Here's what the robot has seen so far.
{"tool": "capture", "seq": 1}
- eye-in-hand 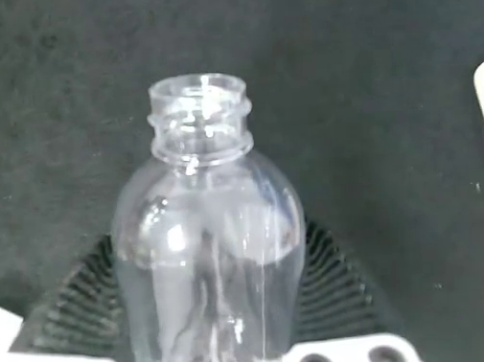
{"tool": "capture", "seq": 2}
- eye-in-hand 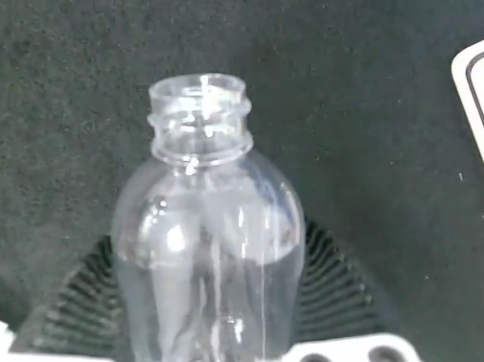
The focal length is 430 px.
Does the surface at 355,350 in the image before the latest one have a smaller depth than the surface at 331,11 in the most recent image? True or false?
True.
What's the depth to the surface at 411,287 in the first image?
Roughly 18.8 cm.
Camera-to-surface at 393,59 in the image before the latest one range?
Roughly 17.4 cm.
